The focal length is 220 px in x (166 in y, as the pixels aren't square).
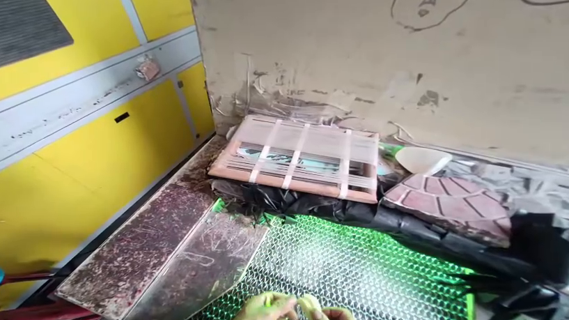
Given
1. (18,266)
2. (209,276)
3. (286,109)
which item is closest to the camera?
(209,276)

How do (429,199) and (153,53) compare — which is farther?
(153,53)

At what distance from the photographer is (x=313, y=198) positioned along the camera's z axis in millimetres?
394

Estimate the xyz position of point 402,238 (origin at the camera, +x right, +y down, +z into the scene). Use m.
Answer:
(0.210, 0.189, 0.397)

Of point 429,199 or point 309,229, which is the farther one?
point 309,229

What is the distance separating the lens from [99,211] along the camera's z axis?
40.42 inches

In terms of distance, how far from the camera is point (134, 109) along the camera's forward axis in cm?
103.2

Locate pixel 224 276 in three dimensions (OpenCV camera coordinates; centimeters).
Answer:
(-11.9, 30.6, 37.6)

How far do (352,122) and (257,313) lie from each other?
0.518 meters

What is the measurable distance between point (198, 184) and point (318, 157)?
0.308 meters

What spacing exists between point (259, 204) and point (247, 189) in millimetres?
50

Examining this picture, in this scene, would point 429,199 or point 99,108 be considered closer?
point 429,199

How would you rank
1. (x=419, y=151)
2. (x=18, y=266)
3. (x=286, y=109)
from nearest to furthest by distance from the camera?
(x=419, y=151) < (x=286, y=109) < (x=18, y=266)

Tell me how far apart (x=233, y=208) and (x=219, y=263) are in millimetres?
153

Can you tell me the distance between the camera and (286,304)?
307mm

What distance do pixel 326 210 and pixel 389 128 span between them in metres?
0.285

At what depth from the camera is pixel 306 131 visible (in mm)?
518

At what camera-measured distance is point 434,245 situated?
37.7 centimetres

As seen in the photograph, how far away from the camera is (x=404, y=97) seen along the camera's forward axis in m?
0.476

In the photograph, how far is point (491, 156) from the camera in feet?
1.664

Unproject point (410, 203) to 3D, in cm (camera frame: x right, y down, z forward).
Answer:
(20.8, 10.0, 38.8)

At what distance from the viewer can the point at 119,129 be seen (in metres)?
0.980

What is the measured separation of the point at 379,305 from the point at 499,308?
0.567ft
